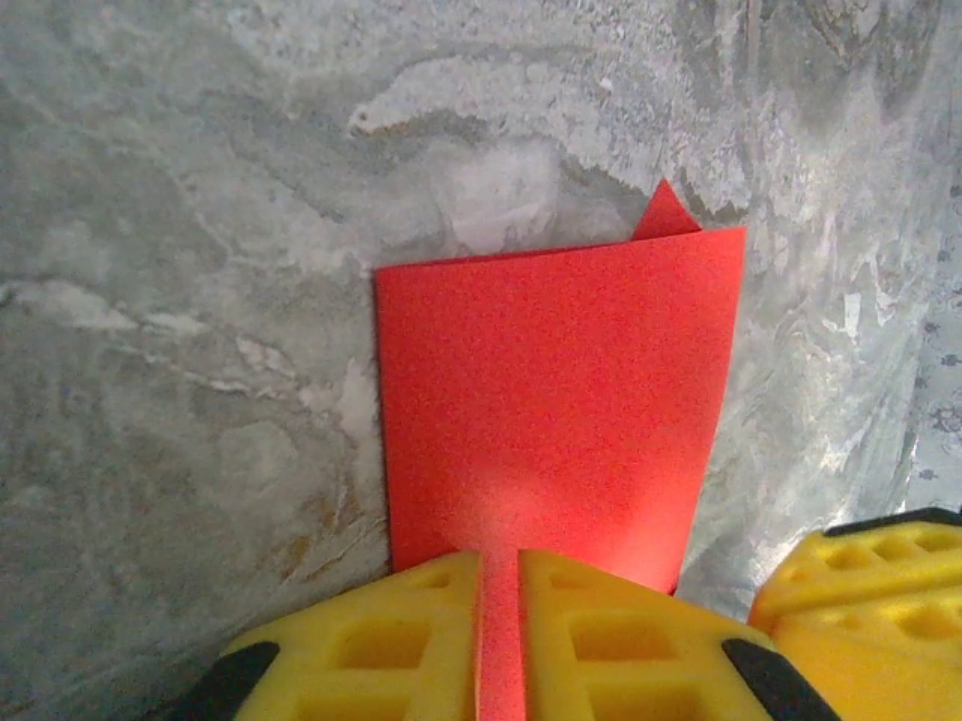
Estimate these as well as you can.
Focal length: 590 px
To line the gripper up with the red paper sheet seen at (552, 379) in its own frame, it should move 0.01 meters to the right and 0.03 meters up.
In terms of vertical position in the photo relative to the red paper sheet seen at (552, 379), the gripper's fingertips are further down.
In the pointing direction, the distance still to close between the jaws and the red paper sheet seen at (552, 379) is 0.02 meters.
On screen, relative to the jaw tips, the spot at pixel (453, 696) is lower.
